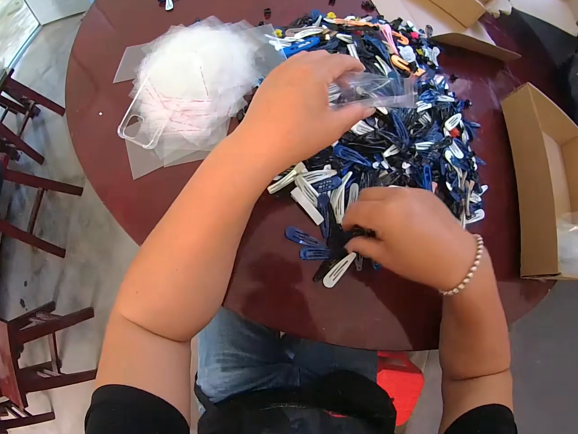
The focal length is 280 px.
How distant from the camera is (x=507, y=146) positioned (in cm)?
36.9

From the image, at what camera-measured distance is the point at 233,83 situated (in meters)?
0.305

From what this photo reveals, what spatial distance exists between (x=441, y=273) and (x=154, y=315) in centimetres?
24.8

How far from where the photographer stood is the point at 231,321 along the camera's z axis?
490 millimetres

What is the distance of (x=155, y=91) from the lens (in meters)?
0.299

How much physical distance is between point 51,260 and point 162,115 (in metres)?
1.272

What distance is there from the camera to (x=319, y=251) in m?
0.298

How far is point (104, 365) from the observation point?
0.184m

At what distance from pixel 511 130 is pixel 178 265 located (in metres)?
0.523

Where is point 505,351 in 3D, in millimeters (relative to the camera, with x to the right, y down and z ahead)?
(245, 151, 211)

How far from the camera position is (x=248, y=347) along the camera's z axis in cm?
47.3

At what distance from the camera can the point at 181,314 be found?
0.226 metres

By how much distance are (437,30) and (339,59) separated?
18.56 inches

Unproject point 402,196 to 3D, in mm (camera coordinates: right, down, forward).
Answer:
(95, -17, 216)

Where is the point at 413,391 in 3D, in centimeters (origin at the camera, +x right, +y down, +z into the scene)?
(48.0, 66.9, 82.3)

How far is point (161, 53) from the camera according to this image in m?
0.297
